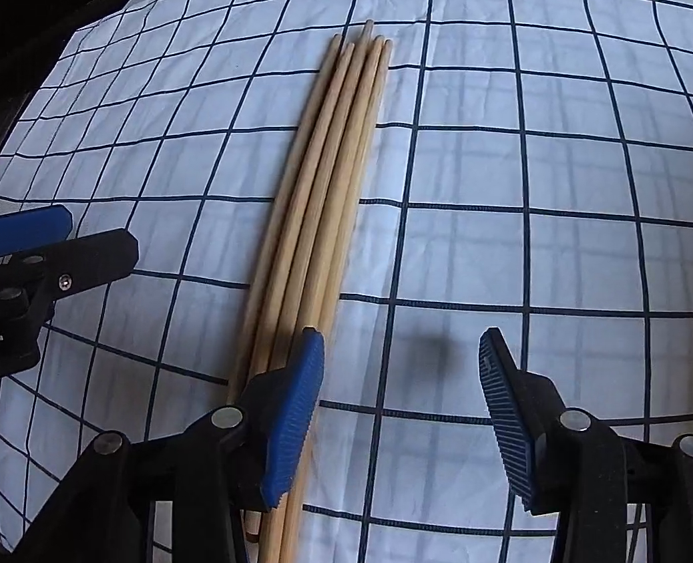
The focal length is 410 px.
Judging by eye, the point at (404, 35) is 19 cm from the camera.
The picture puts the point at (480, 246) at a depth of 14 cm.
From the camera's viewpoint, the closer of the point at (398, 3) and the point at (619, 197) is the point at (619, 197).
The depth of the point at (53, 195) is 23 cm.
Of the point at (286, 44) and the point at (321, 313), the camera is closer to the point at (321, 313).
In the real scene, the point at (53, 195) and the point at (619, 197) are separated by 33 cm, point to point.
